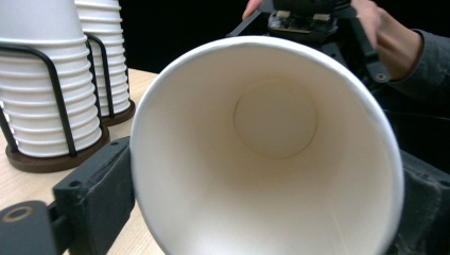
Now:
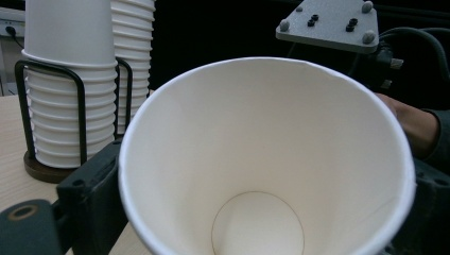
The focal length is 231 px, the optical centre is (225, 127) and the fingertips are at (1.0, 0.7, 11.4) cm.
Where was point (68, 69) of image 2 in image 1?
[33, 48]
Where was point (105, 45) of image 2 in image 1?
[69, 17]
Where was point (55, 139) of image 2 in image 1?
[35, 128]
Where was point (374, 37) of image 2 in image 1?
out of view
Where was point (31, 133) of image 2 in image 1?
[7, 125]
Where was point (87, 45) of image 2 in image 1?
[49, 19]
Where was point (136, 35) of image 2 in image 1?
[102, 5]
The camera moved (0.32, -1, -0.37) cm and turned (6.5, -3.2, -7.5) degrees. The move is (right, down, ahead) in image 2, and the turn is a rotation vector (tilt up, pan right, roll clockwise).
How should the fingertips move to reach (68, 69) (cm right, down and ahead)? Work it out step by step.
Same point in image 1: (33, 48)
Lens distortion: small
With the camera's turn undone = (33, 48) rotated by (-6.5, 3.2, 7.5) degrees = (69, 57)
Shift in y = 57 − 69 = -12 px
Pixels from centre = 57 − 127 = -70 px
Depth = (focal length × move down − pixels from centre × move ahead) ÷ shift = (231 × (-1) − (-70) × (-0.37)) ÷ (-12) = (-231 − 25.9) ÷ (-12) = -256.9 ÷ (-12) = 21.4 cm
Right of the camera ≈ -14.7 cm
Down from the camera ≈ -5.4 cm
Offset = (right, down, depth) − fingertips = (-14.7, -5.4, 21.4) − (1.0, 0.7, 11.4) = (-15.7, -6.1, 10.0) cm
Between the fingers? no
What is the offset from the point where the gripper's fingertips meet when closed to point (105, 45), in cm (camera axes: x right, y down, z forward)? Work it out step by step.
Same point in image 1: (69, 17)
Lens distortion: small
With the camera's turn undone = (69, 17) rotated by (-6.5, 3.2, 7.5) degrees = (107, 34)
Shift in y = 34 − 45 = -11 px
Pixels from centre = 34 − 127 = -93 px
Depth = (focal length × move down − pixels from centre × move ahead) ÷ shift = (231 × (-1) − (-93) × (-0.37)) ÷ (-11) = (-231 − 34.41) ÷ (-11) = -265.41 ÷ (-11) = 24.1 cm
Right of the camera ≈ -12.6 cm
Down from the camera ≈ -8.7 cm
Offset = (right, down, depth) − fingertips = (-12.6, -8.7, 24.1) − (1.0, 0.7, 11.4) = (-13.6, -9.4, 12.7) cm
Between the fingers? no
